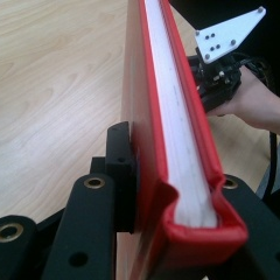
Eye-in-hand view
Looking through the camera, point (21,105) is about 0.328 metres away.
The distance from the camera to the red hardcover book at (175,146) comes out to 0.068 metres.
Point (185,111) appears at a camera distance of 0.077 metres.
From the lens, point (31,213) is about 0.281 metres away.
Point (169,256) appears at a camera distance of 0.059 metres.
